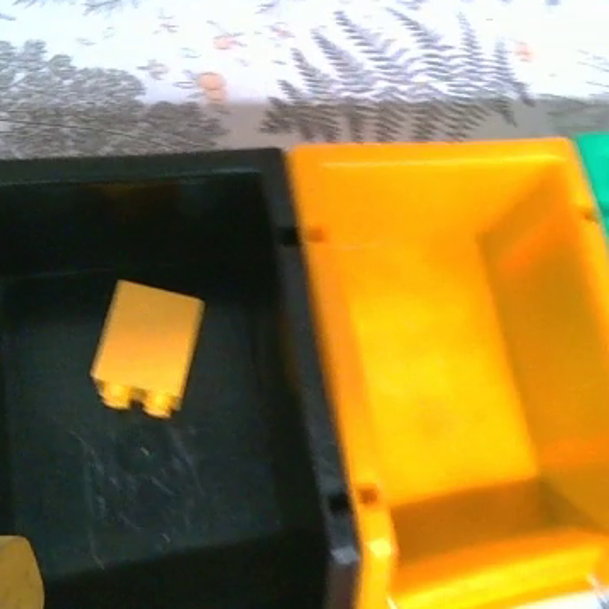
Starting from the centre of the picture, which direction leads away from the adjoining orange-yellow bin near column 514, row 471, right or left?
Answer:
Left.
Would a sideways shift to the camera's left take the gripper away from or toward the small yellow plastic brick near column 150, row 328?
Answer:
Toward.
